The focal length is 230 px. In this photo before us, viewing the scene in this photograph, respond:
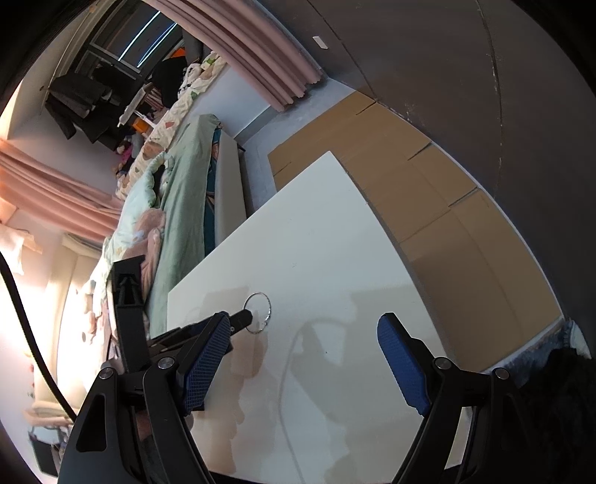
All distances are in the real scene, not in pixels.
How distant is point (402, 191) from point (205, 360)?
2.479ft

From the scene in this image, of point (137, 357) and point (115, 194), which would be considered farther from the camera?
point (115, 194)

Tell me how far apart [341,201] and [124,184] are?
2142 millimetres

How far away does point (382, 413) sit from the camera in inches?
5.54

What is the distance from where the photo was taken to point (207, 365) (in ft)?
0.26

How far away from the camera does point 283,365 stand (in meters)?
0.21

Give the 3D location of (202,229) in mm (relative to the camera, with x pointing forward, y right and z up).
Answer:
(695, -322, 87)

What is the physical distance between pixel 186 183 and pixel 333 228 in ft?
2.39

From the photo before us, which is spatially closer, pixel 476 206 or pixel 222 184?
pixel 476 206

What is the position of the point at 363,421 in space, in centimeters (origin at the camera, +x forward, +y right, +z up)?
(14.6, 5.0, -13.5)

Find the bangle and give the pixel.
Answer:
(269, 314)

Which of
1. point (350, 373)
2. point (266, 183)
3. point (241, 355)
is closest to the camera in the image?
point (350, 373)

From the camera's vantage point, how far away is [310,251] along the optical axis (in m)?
0.24

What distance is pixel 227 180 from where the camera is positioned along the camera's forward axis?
1013 mm

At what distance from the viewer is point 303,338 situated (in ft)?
0.70

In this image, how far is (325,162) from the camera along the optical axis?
0.28 metres

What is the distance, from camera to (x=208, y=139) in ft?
3.55

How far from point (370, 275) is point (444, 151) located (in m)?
0.72
